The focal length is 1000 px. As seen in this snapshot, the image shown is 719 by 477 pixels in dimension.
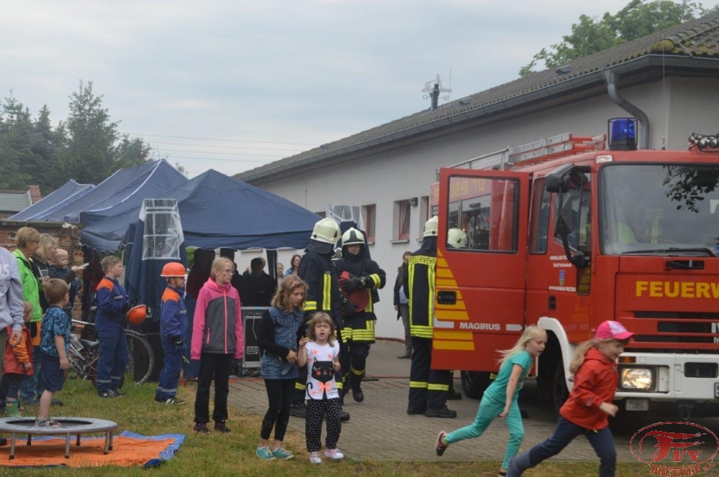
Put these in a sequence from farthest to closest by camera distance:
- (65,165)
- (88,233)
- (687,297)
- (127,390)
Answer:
(65,165) > (88,233) > (127,390) > (687,297)

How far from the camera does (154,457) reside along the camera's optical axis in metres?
8.15

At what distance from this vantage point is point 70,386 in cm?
1345

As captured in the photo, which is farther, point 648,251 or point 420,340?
point 420,340

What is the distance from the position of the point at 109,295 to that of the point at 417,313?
4.05 metres

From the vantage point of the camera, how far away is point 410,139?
24.7 metres

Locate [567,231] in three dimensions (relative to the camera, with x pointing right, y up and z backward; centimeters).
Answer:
(194, 6, -935)

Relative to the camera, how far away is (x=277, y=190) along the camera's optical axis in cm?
3634

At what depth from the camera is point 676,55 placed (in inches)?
586

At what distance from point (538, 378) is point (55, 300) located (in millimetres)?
5261

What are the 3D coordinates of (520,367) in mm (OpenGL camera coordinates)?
(1219, -979, -7617)

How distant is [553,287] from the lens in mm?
10148

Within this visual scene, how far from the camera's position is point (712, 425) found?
11297 mm

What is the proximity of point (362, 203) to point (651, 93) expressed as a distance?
13121 mm

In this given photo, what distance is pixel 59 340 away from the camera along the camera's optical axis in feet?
32.4

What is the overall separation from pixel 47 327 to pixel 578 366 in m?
5.71

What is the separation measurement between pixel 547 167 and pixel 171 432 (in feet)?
15.8

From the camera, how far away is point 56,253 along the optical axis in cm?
1213

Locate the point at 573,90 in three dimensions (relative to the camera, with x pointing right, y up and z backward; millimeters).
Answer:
(3687, 2559, -17312)

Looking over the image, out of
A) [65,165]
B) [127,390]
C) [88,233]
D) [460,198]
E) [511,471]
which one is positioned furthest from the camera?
[65,165]

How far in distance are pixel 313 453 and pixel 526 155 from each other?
525 centimetres

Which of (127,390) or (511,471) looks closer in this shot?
(511,471)

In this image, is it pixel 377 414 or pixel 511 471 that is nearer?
pixel 511 471
